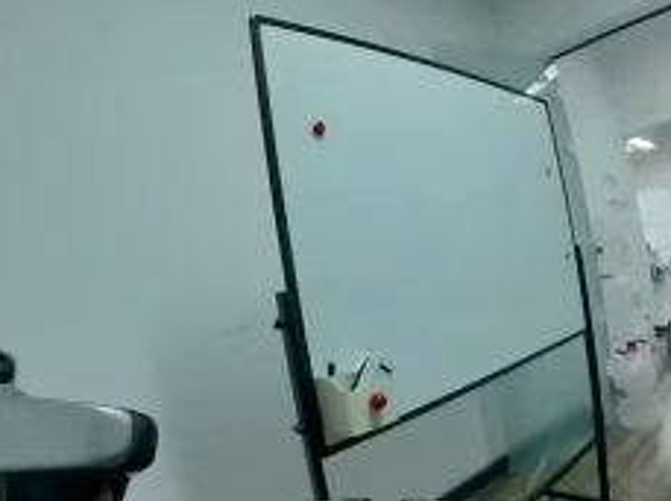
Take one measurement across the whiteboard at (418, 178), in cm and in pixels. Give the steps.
Real size: about 87.7 cm
Edge pixels: (400, 56), (450, 393)
Size in the image = sqrt((450 - 400)^2 + (393 - 56)^2) = 341 px
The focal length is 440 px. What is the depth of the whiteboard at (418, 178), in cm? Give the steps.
Depth = focal length * real size / size in the image = 440 * 87.7 / 341 = 113.2 cm
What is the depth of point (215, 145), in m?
1.48
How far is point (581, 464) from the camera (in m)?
2.17
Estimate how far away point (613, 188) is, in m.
2.49
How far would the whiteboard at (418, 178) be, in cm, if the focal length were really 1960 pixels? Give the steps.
Depth = focal length * real size / size in the image = 1960 * 87.7 / 341 = 504.1 cm
